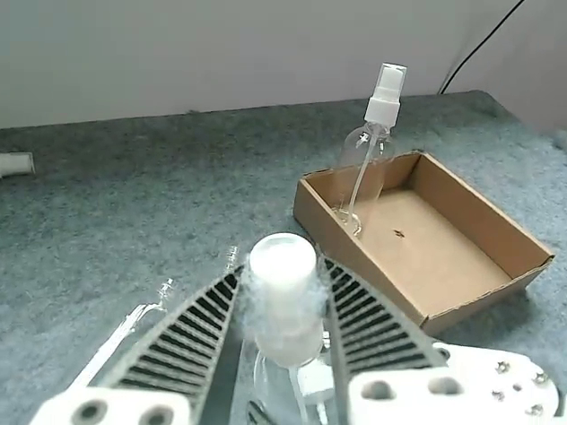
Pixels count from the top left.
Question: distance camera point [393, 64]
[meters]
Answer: Somewhere near 0.58 m.

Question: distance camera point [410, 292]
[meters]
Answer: Somewhere near 0.31 m.

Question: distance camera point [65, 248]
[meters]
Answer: Somewhere near 0.29 m.

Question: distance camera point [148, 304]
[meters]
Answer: Somewhere near 0.27 m.

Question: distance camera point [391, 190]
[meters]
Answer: Somewhere near 0.41 m.

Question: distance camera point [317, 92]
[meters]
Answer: Somewhere near 0.54 m.

